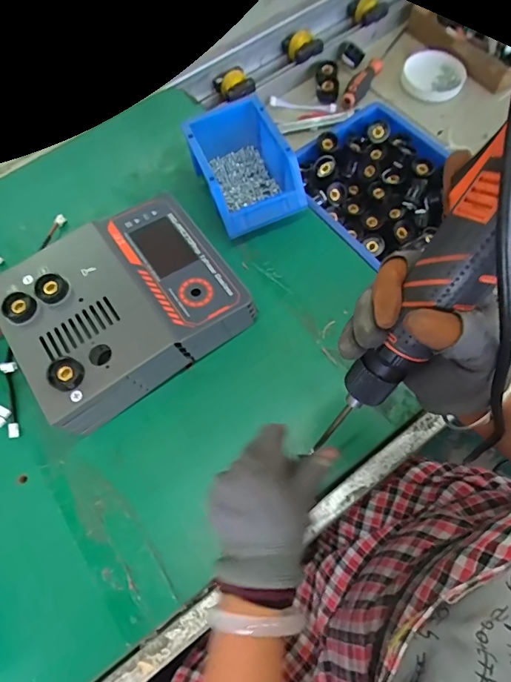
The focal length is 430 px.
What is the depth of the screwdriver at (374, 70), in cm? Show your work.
Edges: (404, 26), (344, 110)
Actual size parallel to the image plane ≈ 17.4 cm
Size in pixels = √((404 - 344)² + (110 - 26)²) = 103 px
Distance = focal length × actual size / size in pixels = 430 × 17.4 / 103 = 72.6 cm
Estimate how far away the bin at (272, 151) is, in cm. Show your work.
Edges: (219, 106), (272, 224)
Actual size parallel to the image plane ≈ 16.0 cm
Size in pixels = √((272 - 219)² + (224 - 106)²) = 129 px
Distance = focal length × actual size / size in pixels = 430 × 16.0 / 129 = 53.3 cm
